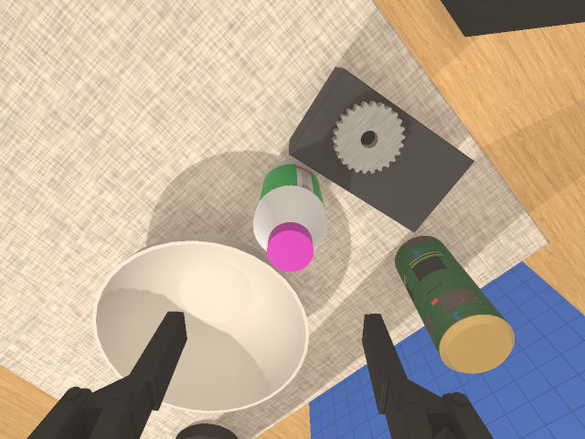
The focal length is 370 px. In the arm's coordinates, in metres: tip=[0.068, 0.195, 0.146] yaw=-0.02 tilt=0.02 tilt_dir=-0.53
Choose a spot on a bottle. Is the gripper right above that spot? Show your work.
Bottle: at (290, 215)
Going straight down, the gripper lands at: (279, 248)
Offset right in the picture ≈ 0.007 m
Offset up in the picture ≈ 0.015 m
Picture right, in the arm's axes = (cos(yaw), sin(yaw)) = (cos(-0.02), sin(-0.02)) = (1.000, -0.020)
Picture up, in the arm's axes = (-sin(yaw), cos(yaw)) = (0.020, 1.000)
Move = offset right × picture right + offset up × picture up = 0.007 × (1.000, -0.020) + 0.015 × (0.020, 1.000) = (0.007, 0.015) m
Goal = tip + move = (0.068, 0.195) + (0.007, 0.015) = (0.075, 0.210) m
Length of the move = √(0.007² + 0.015²) = 0.017 m
Lined up (within 0.02 m)? 0.017 < 0.02, so yes
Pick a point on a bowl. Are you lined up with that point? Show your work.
Bowl: at (221, 319)
Going straight down, the gripper lands at: (279, 248)
Offset right in the picture ≈ -0.068 m
Offset up in the picture ≈ -0.154 m
Picture right, in the arm's axes = (cos(yaw), sin(yaw)) = (cos(-0.02), sin(-0.02)) = (1.000, -0.020)
Picture up, in the arm's axes = (-sin(yaw), cos(yaw)) = (0.020, 1.000)
Move = offset right × picture right + offset up × picture up = -0.068 × (1.000, -0.020) + (-0.154) × (0.020, 1.000) = (-0.071, -0.153) m
Goal = tip + move = (0.068, 0.195) + (-0.071, -0.153) = (-0.003, 0.042) m
Length of the move = √((-0.071)² + (-0.153)²) = 0.169 m
Lined up (within 0.02 m)? 0.169 ≥ 0.02, so no
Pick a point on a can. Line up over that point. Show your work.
Can: at (453, 307)
Going straight down, the gripper lands at: (279, 248)
Offset right in the picture ≈ 0.126 m
Offset up in the picture ≈ -0.053 m
Picture right, in the arm's axes = (cos(yaw), sin(yaw)) = (cos(-0.02), sin(-0.02)) = (1.000, -0.020)
Picture up, in the arm's axes = (-sin(yaw), cos(yaw)) = (0.020, 1.000)
Move = offset right × picture right + offset up × picture up = 0.126 × (1.000, -0.020) + (-0.053) × (0.020, 1.000) = (0.125, -0.056) m
Goal = tip + move = (0.068, 0.195) + (0.125, -0.056) = (0.193, 0.139) m
Length of the move = √(0.125² + (-0.056)²) = 0.137 m
Already lined up (within 0.02 m)? 0.137 ≥ 0.02, so no
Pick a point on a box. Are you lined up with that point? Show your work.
Box: at (397, 182)
Going straight down, the gripper lands at: (279, 248)
Offset right in the picture ≈ 0.092 m
Offset up in the picture ≈ 0.023 m
Picture right, in the arm's axes = (cos(yaw), sin(yaw)) = (cos(-0.02), sin(-0.02)) = (1.000, -0.020)
Picture up, in the arm's axes = (-sin(yaw), cos(yaw)) = (0.020, 1.000)
Move = offset right × picture right + offset up × picture up = 0.092 × (1.000, -0.020) + 0.023 × (0.020, 1.000) = (0.092, 0.021) m
Goal = tip + move = (0.068, 0.195) + (0.092, 0.021) = (0.160, 0.216) m
Length of the move = √(0.092² + 0.021²) = 0.094 m
Lined up (within 0.02 m)? 0.094 ≥ 0.02, so no
